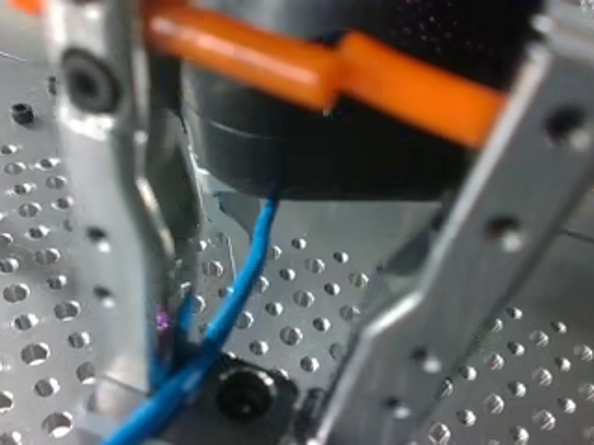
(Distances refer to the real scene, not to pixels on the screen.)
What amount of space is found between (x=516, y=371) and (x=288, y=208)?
0.123 metres

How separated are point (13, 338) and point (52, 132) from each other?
12.1 centimetres

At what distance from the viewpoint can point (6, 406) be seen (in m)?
0.180

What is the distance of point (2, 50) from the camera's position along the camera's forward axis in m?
0.323

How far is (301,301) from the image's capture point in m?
0.234

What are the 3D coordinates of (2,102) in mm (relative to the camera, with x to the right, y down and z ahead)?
(-148, -60, 289)

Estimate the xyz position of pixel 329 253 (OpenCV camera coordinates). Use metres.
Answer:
(0.015, 0.014, 0.254)

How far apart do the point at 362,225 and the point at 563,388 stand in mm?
110

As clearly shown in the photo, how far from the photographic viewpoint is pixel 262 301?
8.95 inches

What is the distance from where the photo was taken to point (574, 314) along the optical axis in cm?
25.4

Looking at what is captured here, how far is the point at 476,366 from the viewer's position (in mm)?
223

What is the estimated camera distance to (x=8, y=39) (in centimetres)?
33.3

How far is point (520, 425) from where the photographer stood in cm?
20.7

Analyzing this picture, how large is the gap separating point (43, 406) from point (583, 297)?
23.2cm

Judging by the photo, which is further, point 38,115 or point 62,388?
point 38,115

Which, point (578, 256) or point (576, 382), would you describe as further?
point (578, 256)

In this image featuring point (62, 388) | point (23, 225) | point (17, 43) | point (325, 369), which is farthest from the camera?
point (17, 43)
